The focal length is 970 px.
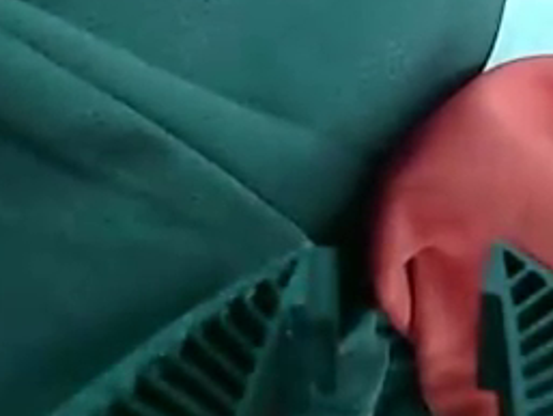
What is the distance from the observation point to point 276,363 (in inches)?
4.50

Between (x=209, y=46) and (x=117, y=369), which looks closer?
(x=117, y=369)

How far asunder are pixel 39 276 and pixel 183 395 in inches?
1.69

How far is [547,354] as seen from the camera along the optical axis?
104mm

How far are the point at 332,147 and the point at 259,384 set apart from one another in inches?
1.80

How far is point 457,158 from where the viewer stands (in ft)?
0.471

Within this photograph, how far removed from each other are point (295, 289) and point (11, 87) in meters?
0.047

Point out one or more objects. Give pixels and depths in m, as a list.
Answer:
- dark green shirt [80,54]: 0.135 m

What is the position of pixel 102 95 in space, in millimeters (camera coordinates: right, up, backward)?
(-23, 15, -132)

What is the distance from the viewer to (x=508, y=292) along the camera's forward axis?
117 mm

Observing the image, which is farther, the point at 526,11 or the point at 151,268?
the point at 526,11

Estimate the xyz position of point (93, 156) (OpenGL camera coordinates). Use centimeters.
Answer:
(-2.5, 0.7, -13.5)

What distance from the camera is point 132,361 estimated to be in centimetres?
10.6

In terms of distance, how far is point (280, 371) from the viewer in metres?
0.116

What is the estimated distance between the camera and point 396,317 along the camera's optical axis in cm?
14.9

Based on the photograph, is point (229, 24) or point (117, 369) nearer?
point (117, 369)

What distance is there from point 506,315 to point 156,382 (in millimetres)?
40

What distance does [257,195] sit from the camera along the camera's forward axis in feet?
0.454
